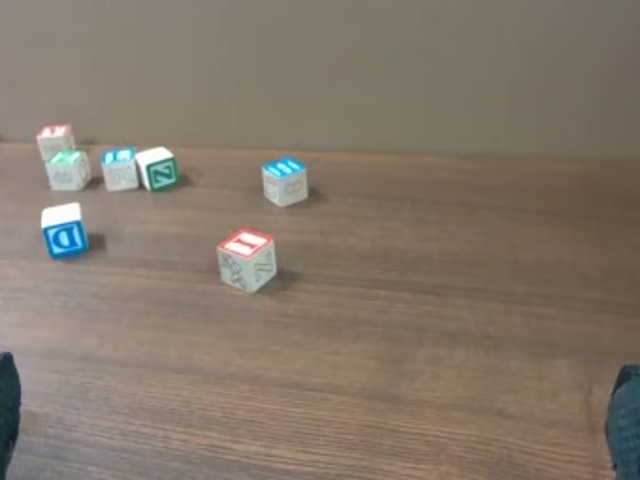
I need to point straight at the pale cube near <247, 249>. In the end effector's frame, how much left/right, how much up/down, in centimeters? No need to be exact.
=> Left by 5 cm, down by 15 cm
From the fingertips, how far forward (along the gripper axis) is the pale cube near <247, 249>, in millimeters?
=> About 286 mm
